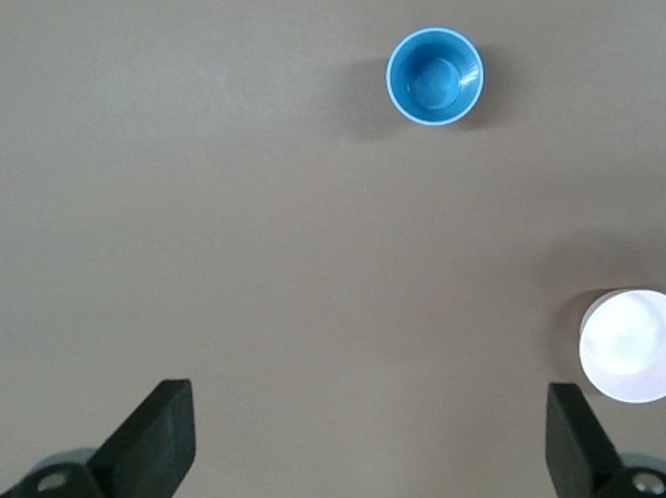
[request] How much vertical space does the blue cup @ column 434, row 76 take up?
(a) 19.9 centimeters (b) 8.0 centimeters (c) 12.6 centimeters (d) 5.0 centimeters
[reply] b
